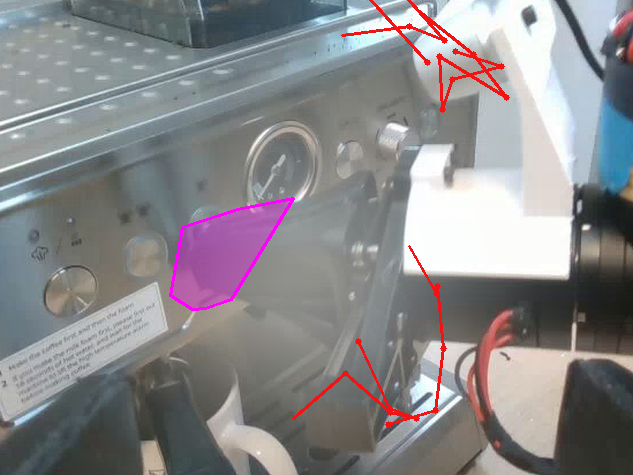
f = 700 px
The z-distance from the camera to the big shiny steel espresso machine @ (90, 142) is 0.24 metres.
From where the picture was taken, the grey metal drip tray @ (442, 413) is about 0.48 metres away.
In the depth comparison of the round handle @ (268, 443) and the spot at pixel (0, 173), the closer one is the spot at pixel (0, 173).
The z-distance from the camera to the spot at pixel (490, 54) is 0.20 metres.
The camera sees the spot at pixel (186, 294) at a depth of 0.29 metres.
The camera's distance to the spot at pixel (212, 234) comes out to 0.27 metres.
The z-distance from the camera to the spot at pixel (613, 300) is 0.20 metres.
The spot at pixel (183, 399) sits 0.30 metres from the camera.
